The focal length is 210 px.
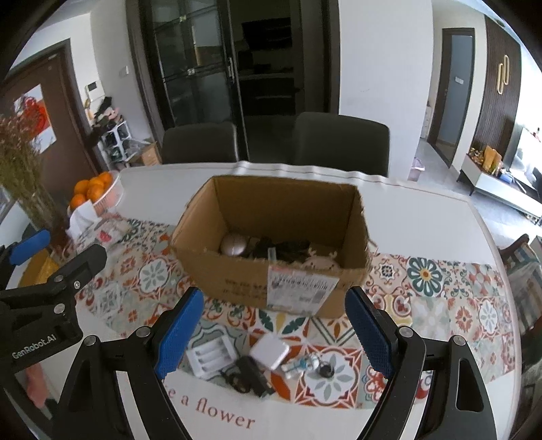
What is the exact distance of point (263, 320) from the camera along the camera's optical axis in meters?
0.32

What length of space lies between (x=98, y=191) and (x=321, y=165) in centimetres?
79.1

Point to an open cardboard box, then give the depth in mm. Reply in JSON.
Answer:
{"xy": [271, 291], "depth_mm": 257}

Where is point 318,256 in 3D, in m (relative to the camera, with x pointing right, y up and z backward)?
(0.073, -0.038, -0.332)

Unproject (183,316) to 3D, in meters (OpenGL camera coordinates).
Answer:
(-0.043, -0.040, -0.087)

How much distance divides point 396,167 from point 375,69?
746 millimetres

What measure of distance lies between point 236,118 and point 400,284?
157.5 centimetres

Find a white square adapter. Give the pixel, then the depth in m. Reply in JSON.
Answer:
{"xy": [270, 350], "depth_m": 0.256}

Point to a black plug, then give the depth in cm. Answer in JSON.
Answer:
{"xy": [249, 374], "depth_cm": 23.5}

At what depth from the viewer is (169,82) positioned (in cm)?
123.9

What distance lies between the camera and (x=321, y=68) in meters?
1.09

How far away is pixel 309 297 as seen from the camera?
0.25 metres

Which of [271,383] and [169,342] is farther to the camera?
[271,383]

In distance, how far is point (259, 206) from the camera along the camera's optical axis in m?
0.35

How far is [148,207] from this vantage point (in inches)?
21.34

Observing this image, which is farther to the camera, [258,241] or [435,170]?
[435,170]

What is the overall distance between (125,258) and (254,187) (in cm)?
37.7

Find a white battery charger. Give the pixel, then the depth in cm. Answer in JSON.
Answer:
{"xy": [212, 358], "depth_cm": 26.8}

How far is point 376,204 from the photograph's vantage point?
0.48m

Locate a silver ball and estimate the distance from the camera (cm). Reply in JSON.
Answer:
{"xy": [234, 244], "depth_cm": 37.4}

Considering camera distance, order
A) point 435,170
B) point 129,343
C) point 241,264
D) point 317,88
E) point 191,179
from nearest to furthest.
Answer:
1. point 129,343
2. point 241,264
3. point 191,179
4. point 317,88
5. point 435,170

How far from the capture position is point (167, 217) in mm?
504
